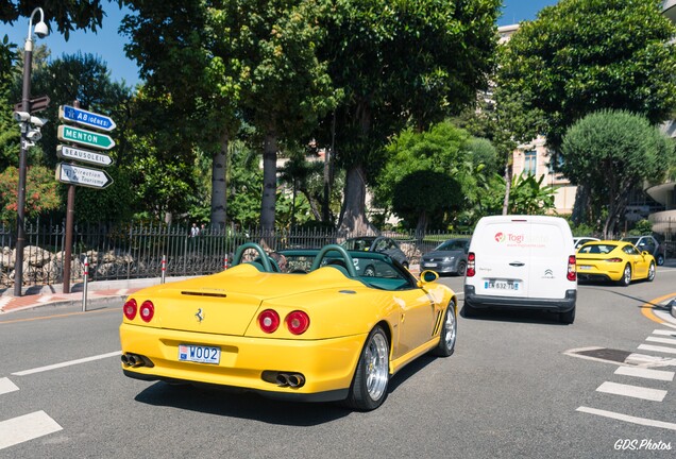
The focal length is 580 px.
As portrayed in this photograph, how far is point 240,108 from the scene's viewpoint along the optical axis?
21734mm

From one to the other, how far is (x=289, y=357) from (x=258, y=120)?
18.7m

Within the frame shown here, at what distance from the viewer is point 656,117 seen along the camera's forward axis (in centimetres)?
3691

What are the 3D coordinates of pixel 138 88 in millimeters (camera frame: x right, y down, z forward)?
(-9272, -6552, 27031)

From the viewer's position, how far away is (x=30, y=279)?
14.7m

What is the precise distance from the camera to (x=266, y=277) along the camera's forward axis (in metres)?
5.14

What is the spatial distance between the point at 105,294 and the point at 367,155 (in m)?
14.2

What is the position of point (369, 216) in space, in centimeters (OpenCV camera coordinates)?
(345, -146, 6397)

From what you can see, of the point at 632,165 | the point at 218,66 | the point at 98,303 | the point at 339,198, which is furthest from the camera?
the point at 339,198

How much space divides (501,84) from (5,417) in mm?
38773

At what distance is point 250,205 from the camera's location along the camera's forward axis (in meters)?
40.4

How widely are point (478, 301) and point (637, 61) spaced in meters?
30.8

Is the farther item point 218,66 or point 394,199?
point 394,199

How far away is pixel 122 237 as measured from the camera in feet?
55.3

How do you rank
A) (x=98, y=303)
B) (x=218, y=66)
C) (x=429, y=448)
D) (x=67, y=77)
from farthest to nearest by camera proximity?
(x=67, y=77) → (x=218, y=66) → (x=98, y=303) → (x=429, y=448)

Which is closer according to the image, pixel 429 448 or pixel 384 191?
pixel 429 448

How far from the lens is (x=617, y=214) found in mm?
38219

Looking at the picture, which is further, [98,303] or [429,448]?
[98,303]

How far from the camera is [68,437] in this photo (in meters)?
3.93

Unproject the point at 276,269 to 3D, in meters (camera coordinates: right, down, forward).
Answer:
(-0.62, 0.40, 5.87)

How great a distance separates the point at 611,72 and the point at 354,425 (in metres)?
36.2

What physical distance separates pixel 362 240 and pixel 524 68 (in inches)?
957

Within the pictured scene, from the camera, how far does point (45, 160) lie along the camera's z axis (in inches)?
1053
